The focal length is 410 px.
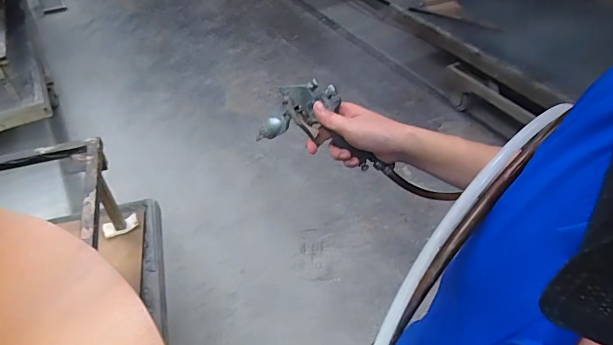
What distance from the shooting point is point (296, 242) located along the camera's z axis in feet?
5.865

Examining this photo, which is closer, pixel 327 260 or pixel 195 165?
pixel 327 260

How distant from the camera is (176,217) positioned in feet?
6.198

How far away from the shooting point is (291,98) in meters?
0.559

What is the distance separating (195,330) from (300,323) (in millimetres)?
378

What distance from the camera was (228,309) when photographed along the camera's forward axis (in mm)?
1532

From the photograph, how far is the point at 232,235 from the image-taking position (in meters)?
1.877

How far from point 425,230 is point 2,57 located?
6.013 feet

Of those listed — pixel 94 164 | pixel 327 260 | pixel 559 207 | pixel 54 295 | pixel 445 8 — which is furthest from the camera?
pixel 445 8

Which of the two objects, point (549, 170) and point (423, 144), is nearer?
point (549, 170)

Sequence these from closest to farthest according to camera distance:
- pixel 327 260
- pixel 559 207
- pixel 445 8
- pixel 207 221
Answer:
1. pixel 559 207
2. pixel 327 260
3. pixel 207 221
4. pixel 445 8

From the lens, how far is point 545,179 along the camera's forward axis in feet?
0.922

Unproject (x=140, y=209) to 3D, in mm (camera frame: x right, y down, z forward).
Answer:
(-534, 117, 1313)

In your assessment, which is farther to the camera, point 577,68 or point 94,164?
point 577,68

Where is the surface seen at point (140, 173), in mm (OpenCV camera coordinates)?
(-768, 4, 1897)

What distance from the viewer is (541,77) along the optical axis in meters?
1.924

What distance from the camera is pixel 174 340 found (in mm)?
1396

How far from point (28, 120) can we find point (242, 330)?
1283mm

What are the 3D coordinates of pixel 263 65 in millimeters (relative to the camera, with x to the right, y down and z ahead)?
(-291, -724, 2780)

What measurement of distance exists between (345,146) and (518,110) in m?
1.637

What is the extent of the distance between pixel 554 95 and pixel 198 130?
68.80 inches

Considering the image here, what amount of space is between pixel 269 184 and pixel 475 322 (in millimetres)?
1732

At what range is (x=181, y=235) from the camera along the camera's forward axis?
6.061ft
